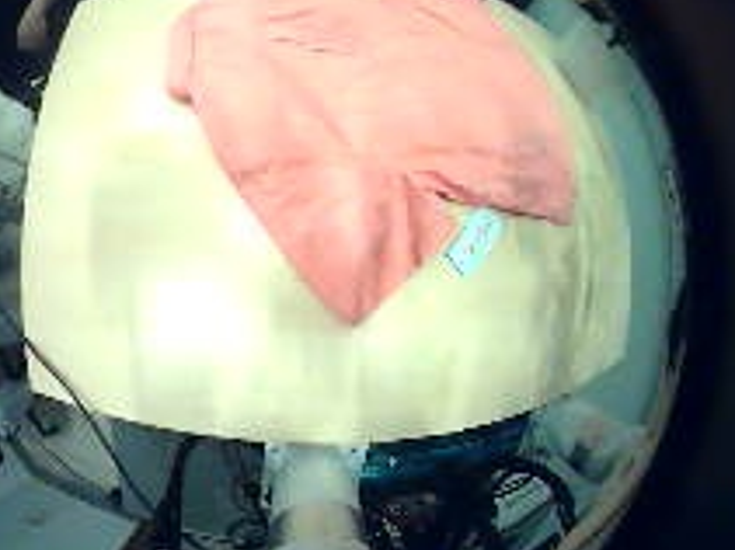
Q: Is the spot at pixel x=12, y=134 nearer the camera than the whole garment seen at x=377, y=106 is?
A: No.
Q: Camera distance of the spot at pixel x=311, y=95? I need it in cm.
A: 24.7 centimeters.
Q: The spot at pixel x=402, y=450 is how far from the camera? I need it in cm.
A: 36.8 centimeters.
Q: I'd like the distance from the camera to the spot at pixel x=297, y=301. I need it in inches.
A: 10.3 inches.
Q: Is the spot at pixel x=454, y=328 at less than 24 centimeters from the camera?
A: No.
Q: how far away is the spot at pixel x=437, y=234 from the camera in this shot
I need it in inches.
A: 11.3 inches.
